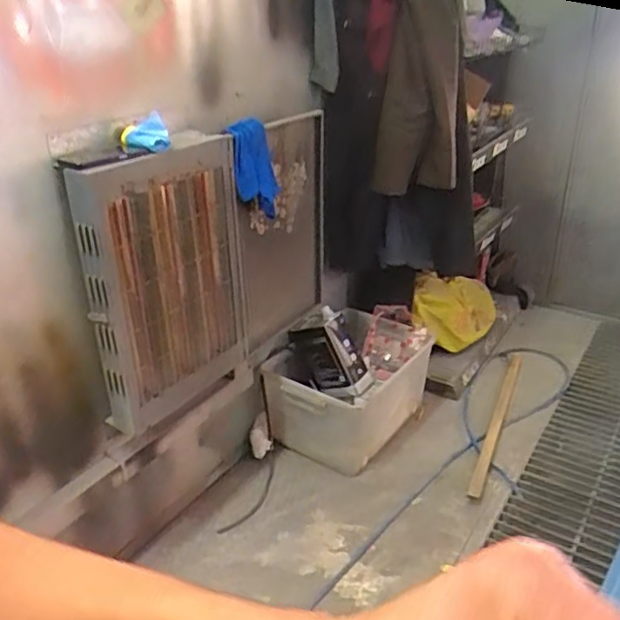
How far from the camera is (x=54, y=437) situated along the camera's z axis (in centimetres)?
134.9

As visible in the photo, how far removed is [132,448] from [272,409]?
613 millimetres

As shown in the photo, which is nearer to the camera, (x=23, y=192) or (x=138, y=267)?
(x=23, y=192)

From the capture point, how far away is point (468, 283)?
269.6 centimetres

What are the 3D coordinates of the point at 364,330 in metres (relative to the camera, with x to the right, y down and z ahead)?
(0.199, 0.075, 2.315)

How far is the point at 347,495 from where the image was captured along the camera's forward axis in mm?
1883

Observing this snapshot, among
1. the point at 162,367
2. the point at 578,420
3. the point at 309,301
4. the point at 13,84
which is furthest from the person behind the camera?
the point at 578,420

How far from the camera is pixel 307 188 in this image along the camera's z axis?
5.964ft

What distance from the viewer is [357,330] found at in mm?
2310

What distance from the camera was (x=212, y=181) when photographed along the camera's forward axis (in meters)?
1.453

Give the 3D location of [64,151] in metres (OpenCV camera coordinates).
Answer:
(-0.482, -0.313, 1.243)

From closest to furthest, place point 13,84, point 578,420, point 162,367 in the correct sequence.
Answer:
point 13,84, point 162,367, point 578,420

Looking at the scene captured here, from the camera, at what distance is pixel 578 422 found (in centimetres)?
252.4

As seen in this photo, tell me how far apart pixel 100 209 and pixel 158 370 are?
1.364 feet

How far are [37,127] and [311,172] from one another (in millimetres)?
831

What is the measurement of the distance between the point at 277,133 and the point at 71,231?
74.0 centimetres

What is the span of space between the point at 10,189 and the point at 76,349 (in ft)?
1.159

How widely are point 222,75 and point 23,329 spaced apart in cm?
91.4

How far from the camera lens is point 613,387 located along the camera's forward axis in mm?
2543

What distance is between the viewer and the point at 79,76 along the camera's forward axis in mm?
1310

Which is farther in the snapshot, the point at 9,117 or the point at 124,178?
the point at 124,178

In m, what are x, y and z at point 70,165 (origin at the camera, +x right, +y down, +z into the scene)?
(-0.459, -0.277, 1.214)

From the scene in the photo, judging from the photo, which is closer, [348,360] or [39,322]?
[39,322]
